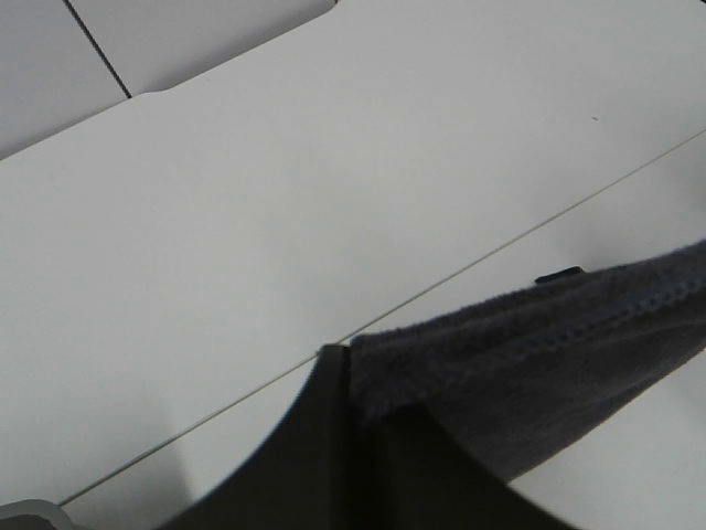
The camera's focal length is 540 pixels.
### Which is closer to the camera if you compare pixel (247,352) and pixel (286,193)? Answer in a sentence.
In the depth comparison of pixel (247,352) and pixel (286,193), the closer one is pixel (247,352).

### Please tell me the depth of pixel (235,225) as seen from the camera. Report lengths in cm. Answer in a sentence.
The image puts pixel (235,225) at a depth of 74.2 centimeters.

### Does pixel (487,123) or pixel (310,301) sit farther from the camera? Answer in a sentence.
Looking at pixel (487,123) and pixel (310,301), the one further back is pixel (487,123).

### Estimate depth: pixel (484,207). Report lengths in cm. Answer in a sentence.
From the viewpoint of this photo, pixel (484,207) is 68.2 centimeters away.

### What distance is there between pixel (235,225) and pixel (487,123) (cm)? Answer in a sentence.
The real-world distance between pixel (235,225) and pixel (487,123) is approximately 37.5 centimeters.

